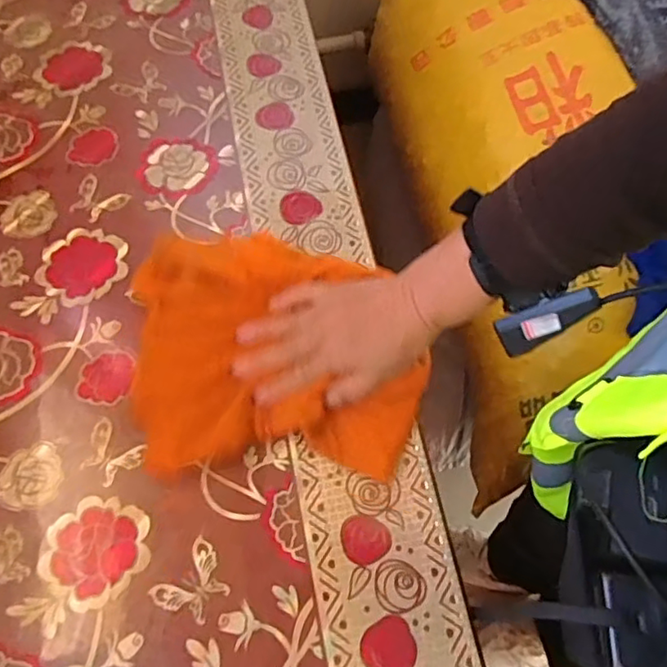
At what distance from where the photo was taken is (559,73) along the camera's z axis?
2.624 ft

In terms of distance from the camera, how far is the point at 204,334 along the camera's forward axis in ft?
1.510

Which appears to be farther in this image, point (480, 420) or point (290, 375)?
point (480, 420)

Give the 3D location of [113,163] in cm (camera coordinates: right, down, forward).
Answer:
(-21.3, -16.4, 56.2)

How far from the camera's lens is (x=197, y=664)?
0.397m

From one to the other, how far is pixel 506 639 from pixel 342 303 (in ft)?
2.874

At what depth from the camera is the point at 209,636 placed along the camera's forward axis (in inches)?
15.85

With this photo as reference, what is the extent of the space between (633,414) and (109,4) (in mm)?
681

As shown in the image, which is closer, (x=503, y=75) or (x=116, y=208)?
(x=116, y=208)

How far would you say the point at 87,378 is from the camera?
1.553ft

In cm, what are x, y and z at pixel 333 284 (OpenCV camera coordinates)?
(0.0, -4.0, 47.5)

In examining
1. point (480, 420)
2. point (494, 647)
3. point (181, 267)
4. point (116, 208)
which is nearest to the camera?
point (181, 267)

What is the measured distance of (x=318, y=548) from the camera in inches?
16.75

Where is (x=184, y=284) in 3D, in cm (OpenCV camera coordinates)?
(-11.8, -3.8, 45.9)

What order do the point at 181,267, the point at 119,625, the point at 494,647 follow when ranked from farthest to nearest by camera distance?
the point at 494,647 > the point at 181,267 > the point at 119,625

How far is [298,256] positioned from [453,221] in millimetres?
447

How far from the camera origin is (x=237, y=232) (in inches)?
20.85

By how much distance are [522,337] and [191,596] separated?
0.296 meters

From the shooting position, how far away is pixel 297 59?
24.57 inches

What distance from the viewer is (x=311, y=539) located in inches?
16.85

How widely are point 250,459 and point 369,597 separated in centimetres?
13.2

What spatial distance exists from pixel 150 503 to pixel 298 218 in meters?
0.276
